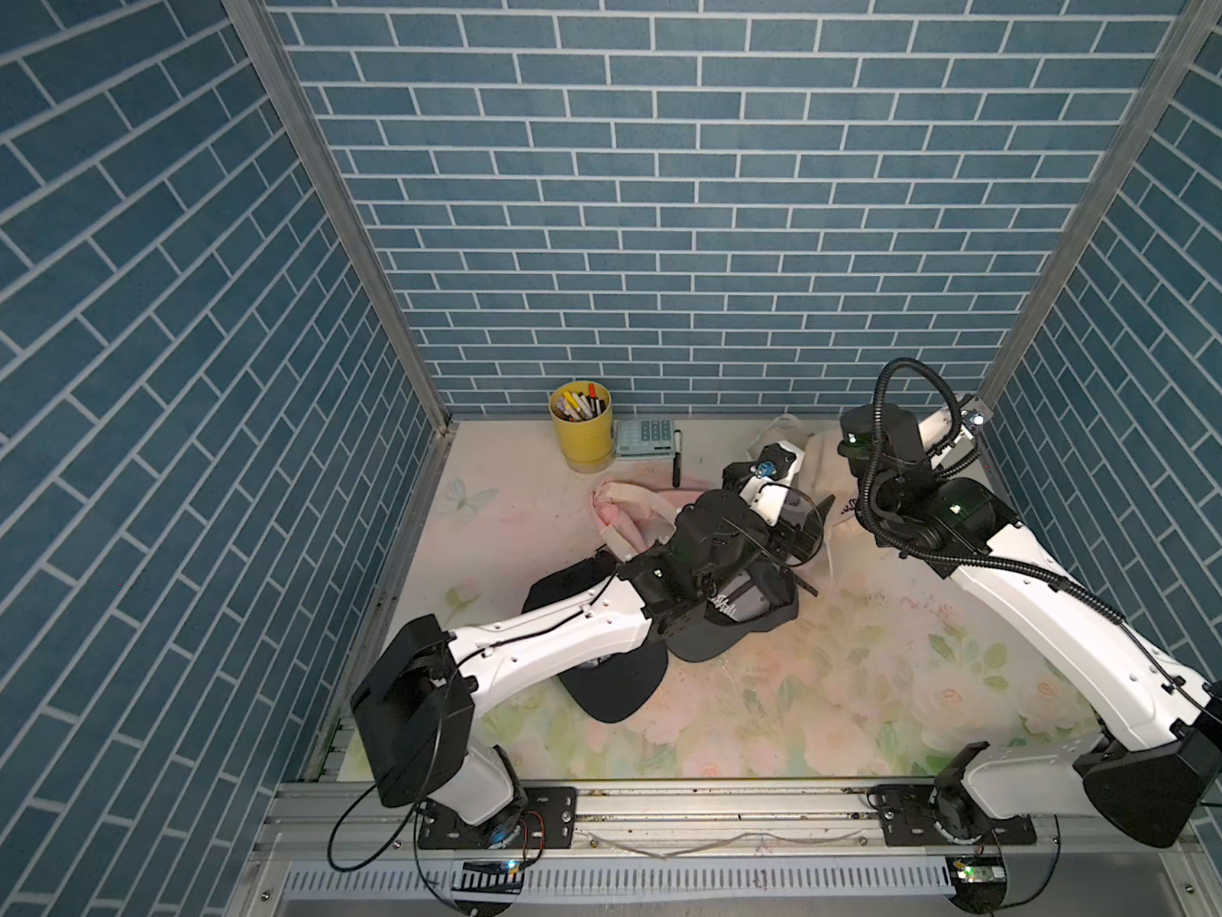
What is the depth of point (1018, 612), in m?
0.473
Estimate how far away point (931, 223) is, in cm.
93.8
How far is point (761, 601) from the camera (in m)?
0.940
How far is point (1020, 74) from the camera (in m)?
0.776
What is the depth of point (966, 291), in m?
1.041
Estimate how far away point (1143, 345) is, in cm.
81.9
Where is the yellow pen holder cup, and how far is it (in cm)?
(581, 410), 109.7 cm
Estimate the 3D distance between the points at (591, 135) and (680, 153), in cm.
13.3
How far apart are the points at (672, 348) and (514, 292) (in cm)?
31.4
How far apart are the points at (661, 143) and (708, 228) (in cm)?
15.1
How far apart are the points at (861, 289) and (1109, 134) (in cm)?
40.1
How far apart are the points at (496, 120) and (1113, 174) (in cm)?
92.9
